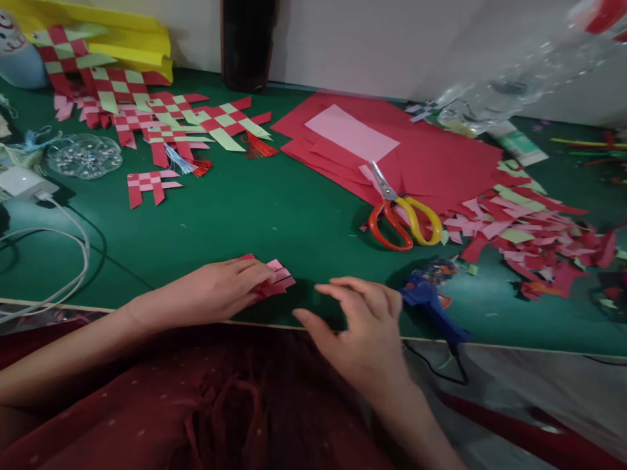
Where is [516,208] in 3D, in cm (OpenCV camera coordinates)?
(31.0, -5.7, 43.8)

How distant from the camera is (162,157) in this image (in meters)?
0.26

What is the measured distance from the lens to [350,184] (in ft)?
1.20

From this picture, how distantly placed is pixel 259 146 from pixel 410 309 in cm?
39.0

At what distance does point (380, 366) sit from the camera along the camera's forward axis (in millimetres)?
203

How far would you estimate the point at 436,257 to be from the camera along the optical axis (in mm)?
377

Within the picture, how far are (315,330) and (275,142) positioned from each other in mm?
369

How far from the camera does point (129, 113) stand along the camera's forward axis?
0.874 feet

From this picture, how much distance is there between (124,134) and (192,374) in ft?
1.44

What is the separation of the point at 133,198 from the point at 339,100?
0.44 m

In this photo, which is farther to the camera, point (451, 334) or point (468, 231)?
point (468, 231)

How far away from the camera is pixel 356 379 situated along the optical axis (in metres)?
0.20

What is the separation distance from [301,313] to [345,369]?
69 mm

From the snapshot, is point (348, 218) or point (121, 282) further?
point (348, 218)

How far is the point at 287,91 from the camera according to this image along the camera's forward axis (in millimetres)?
388

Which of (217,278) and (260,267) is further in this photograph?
(260,267)

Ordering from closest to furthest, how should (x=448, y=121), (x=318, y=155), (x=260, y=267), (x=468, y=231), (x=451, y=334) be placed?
1. (x=260, y=267)
2. (x=451, y=334)
3. (x=318, y=155)
4. (x=468, y=231)
5. (x=448, y=121)

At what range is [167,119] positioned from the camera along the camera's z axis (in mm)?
289

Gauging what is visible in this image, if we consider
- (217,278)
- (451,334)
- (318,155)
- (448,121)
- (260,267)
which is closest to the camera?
(217,278)

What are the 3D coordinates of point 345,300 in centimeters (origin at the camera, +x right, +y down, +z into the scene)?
(2.8, 8.6, 22.1)

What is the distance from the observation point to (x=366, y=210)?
1.184 ft

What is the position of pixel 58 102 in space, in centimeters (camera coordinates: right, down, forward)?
(-40.9, -29.0, 22.6)

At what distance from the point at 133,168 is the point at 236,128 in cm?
19.2
